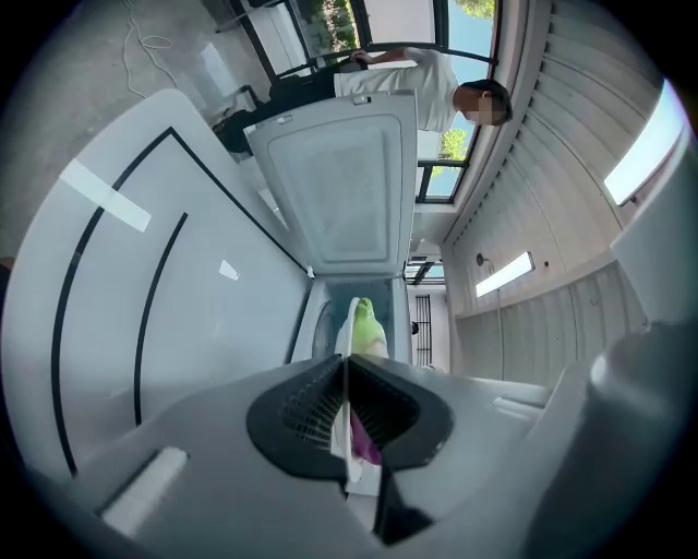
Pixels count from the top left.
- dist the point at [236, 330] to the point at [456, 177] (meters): 3.57
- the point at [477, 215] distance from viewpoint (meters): 2.52
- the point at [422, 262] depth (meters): 4.64
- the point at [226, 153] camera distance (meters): 0.17
